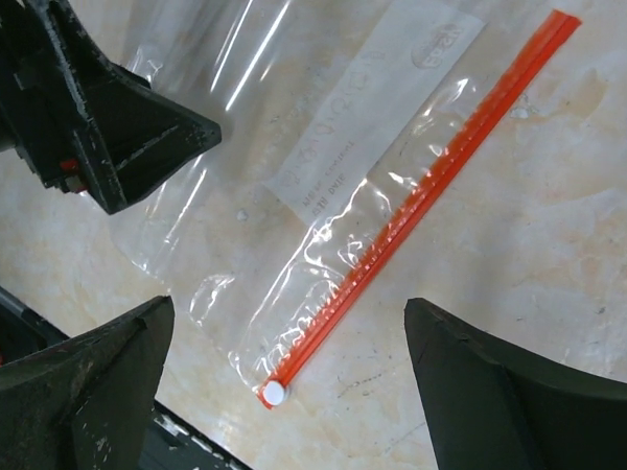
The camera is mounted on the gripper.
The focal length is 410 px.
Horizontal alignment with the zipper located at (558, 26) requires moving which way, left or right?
Right.
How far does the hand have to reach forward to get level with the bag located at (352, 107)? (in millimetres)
Estimated 137 mm.
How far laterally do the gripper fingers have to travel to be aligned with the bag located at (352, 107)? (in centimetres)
Probably 3.5 cm right.
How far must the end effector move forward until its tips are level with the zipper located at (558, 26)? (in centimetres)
I'd say 12.3 cm.
